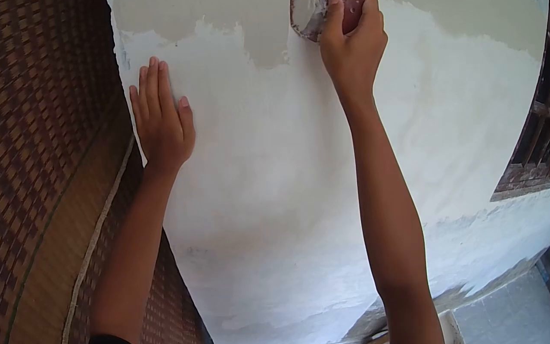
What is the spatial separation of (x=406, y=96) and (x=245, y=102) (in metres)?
0.268

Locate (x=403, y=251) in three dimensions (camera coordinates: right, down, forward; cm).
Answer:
(16.2, 9.8, 29.1)

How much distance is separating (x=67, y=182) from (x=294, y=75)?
14.83 inches

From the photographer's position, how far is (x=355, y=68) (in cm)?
26.6

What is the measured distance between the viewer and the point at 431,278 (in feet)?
2.873

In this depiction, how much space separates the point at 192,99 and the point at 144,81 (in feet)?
0.250

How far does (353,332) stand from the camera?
1.158 metres

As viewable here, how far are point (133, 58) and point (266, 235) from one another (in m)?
0.434

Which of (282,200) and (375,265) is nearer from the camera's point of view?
(375,265)

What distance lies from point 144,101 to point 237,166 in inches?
7.47

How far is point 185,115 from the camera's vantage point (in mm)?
362

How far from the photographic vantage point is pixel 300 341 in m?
1.169

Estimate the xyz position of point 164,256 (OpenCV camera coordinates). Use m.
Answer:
(-0.364, 0.289, 0.801)

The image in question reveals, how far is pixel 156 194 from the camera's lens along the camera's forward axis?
35.9 centimetres

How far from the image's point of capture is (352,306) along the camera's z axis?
0.916 metres

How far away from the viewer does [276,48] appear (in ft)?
1.096

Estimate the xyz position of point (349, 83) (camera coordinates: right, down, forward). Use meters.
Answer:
(0.084, -0.096, 0.274)

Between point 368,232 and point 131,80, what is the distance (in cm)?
39.1

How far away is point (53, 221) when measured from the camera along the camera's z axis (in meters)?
0.266
